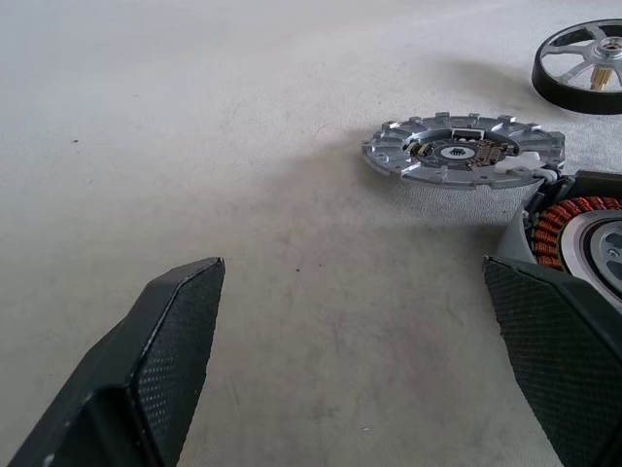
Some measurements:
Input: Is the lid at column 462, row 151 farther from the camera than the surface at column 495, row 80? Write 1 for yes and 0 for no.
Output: 0
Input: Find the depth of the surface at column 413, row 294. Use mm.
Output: Around 140 millimetres.
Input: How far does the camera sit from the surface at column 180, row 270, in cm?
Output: The surface at column 180, row 270 sits about 8.8 centimetres away.
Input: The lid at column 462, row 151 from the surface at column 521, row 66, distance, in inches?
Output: Estimated: 6.0 inches.
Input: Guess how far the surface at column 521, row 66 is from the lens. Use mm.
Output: Somewhere near 277 millimetres.
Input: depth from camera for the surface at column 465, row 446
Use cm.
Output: Maybe 10.5 centimetres.
